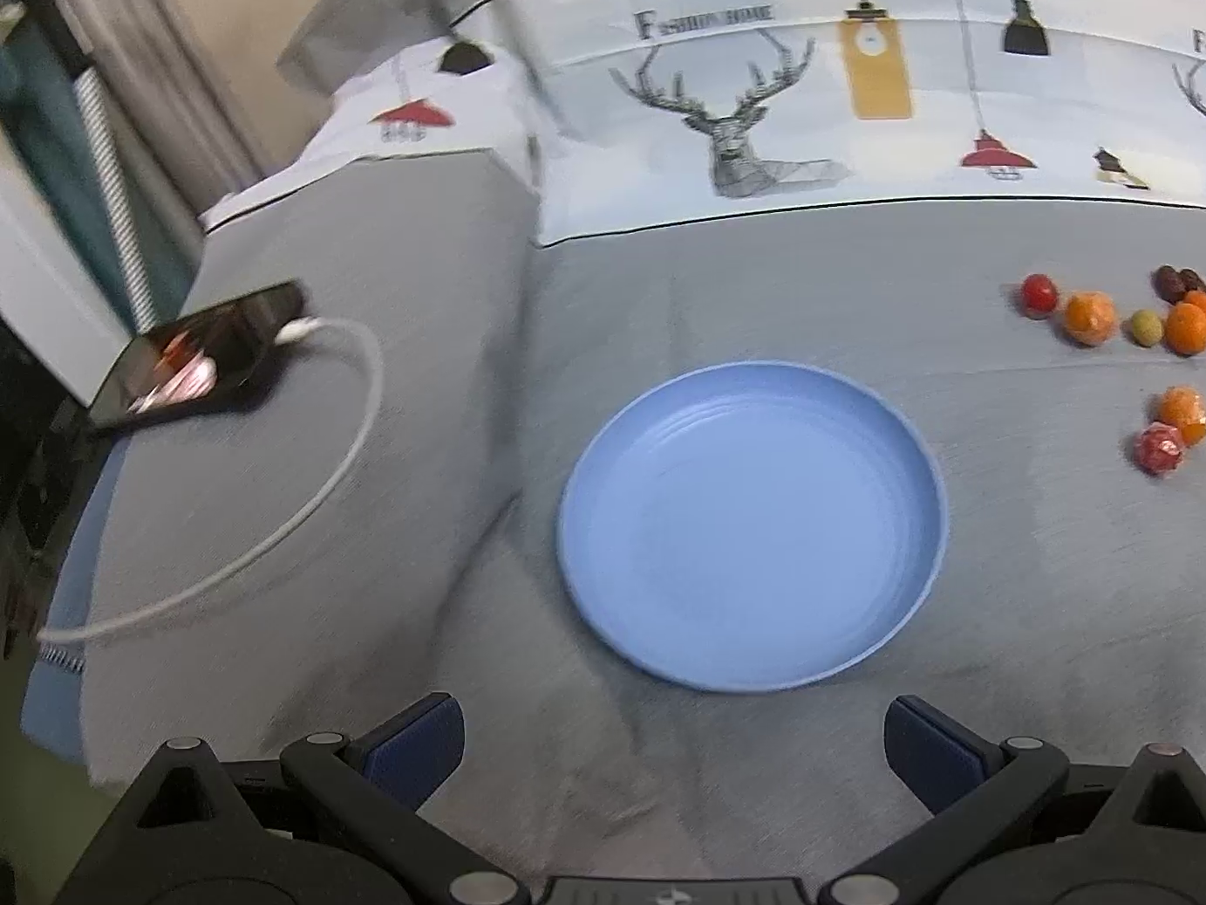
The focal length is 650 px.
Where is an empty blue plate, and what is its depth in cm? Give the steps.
Position in the image: (752, 531)
Opposite edges: (555, 527), (947, 527)
Span in pixels = 947 - 555 = 392 px
Actual span ≈ 20.2 cm
Depth = focal length * actual span / span in pixels = 650 * 20.2 / 392 = 33.5 cm
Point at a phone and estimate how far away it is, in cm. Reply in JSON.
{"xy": [201, 356], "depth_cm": 25.4}
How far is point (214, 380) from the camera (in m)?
0.242
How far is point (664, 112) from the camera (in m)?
0.532
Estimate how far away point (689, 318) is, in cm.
44.6
